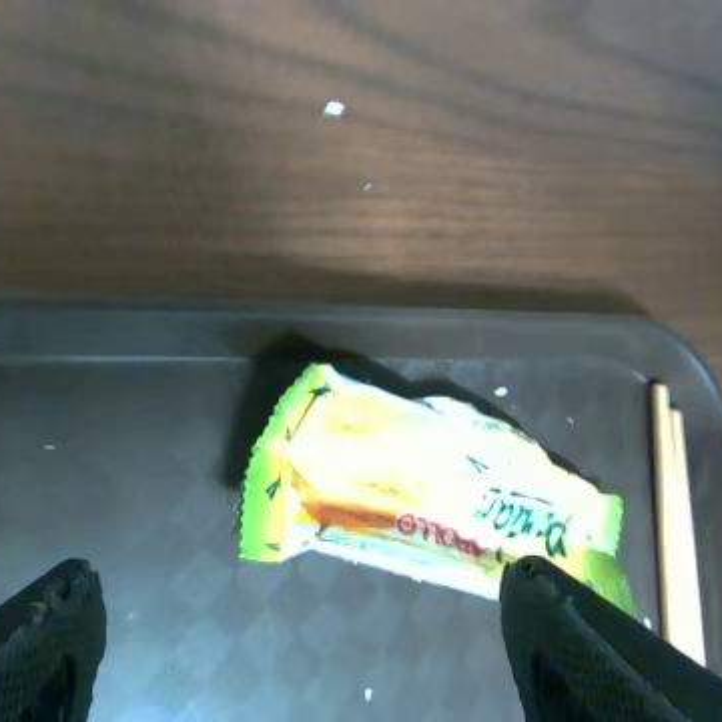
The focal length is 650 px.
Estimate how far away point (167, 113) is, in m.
0.182
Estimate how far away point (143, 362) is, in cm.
17.2
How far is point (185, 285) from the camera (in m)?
0.179
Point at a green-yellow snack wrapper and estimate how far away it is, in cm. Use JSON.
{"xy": [402, 484], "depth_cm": 17.9}
